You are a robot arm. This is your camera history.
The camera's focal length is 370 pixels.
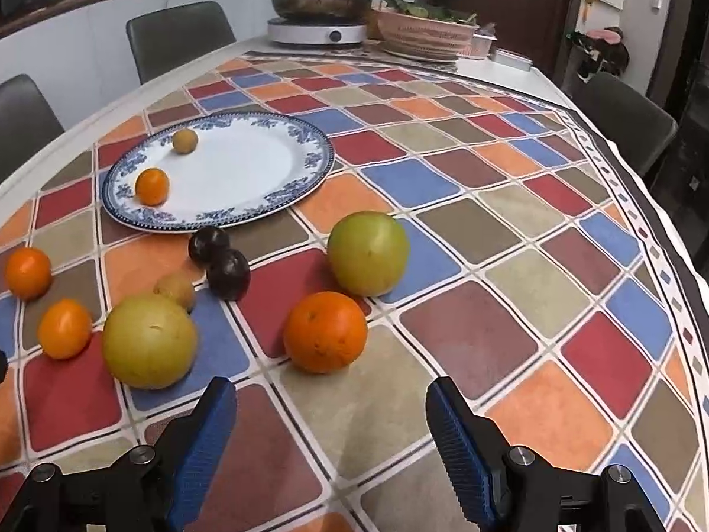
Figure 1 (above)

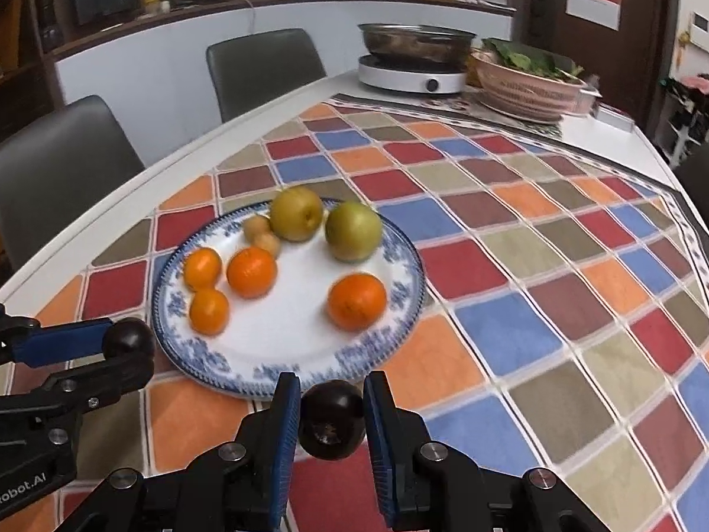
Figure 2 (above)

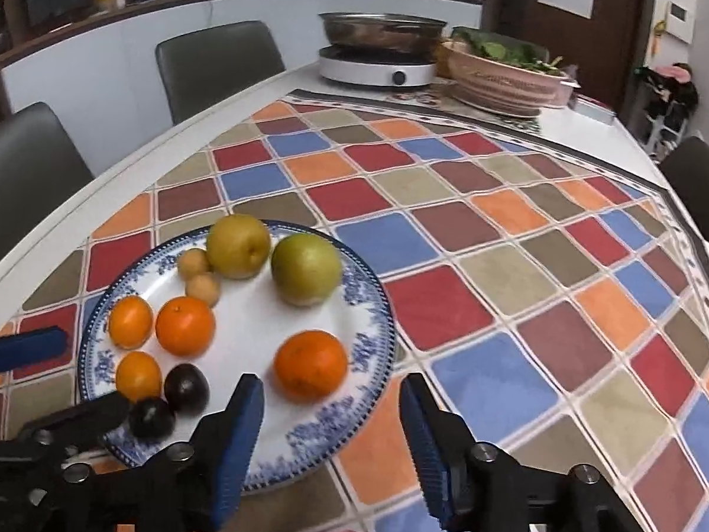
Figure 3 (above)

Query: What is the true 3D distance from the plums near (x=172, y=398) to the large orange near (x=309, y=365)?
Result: about 8.0 cm
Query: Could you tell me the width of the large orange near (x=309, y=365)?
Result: about 4.4 cm
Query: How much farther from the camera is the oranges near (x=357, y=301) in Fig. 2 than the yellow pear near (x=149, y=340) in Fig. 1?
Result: 9.1 cm
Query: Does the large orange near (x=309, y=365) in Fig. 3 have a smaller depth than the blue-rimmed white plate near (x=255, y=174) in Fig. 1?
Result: yes
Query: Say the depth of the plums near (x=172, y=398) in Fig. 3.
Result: about 18.3 cm
